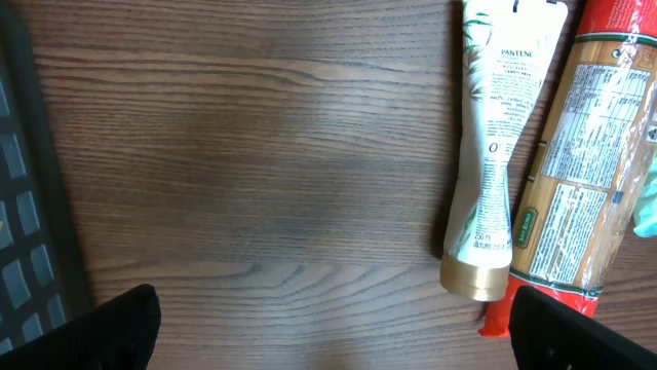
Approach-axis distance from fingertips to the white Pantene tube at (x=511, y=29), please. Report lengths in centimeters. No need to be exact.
17 centimeters.

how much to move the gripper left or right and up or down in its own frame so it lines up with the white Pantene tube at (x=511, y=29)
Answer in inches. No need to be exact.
Right 5 inches and up 3 inches.

